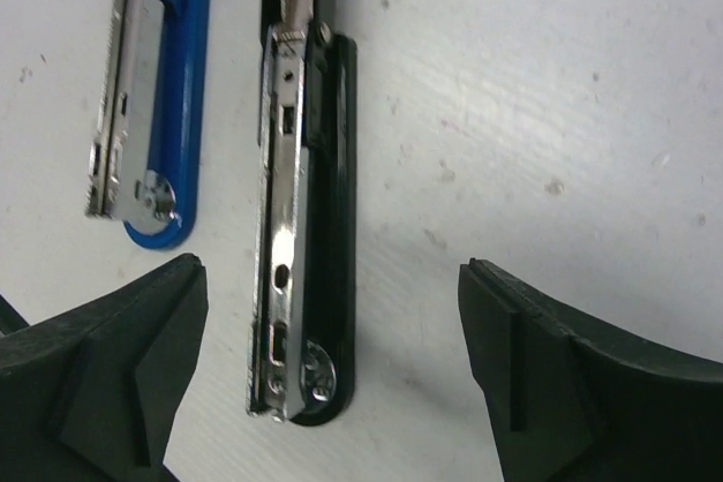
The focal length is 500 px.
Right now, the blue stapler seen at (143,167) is 0.11 m from the gripper tips.
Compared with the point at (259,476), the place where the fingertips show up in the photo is higher.
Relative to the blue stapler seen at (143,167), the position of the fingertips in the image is lower.
